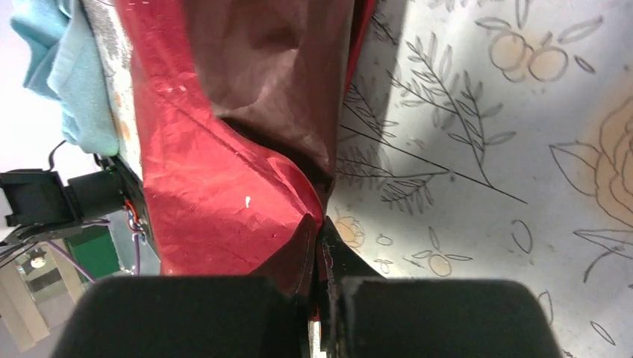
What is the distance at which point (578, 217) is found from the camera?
0.087 metres

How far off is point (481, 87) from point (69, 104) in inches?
18.26

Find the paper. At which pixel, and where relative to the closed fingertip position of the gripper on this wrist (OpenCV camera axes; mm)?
(216, 186), offset (-56, -16, 27)

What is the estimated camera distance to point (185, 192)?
0.187 m

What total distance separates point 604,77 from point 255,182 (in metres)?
0.136

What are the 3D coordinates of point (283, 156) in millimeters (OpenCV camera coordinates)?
(-15, -11, 135)

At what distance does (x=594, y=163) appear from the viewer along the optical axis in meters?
0.081

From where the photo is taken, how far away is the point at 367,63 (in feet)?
0.391

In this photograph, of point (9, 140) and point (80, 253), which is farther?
point (80, 253)

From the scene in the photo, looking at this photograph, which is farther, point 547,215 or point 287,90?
point 287,90

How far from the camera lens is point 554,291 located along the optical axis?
0.317 ft

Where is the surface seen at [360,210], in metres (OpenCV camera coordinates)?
(0.019, 0.013, 0.146)

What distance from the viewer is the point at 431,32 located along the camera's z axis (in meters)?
0.099

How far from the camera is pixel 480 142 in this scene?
9.9 cm

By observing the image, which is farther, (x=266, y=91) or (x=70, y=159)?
(x=70, y=159)

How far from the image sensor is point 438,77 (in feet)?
0.335

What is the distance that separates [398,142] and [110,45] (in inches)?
13.93

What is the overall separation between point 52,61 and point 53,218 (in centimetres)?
20.6
